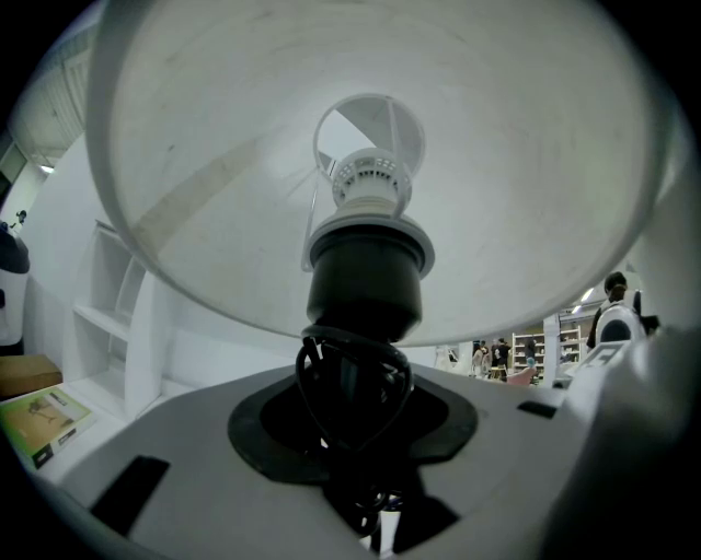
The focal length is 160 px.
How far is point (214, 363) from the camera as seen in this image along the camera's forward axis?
0.487 m

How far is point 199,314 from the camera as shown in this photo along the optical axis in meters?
0.498

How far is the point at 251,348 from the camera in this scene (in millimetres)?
577

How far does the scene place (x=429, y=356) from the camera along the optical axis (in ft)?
3.702

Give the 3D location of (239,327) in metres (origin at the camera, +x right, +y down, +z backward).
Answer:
(-0.441, 0.191, -0.570)

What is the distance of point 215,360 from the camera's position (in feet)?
1.616

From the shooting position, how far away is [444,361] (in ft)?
3.801

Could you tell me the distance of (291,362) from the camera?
25.41 inches

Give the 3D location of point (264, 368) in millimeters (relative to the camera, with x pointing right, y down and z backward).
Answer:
(-352, 363, -584)

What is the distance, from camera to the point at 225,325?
0.543 metres

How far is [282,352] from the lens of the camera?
24.97 inches

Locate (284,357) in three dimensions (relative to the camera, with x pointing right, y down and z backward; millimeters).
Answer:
(-281, 329, -635)
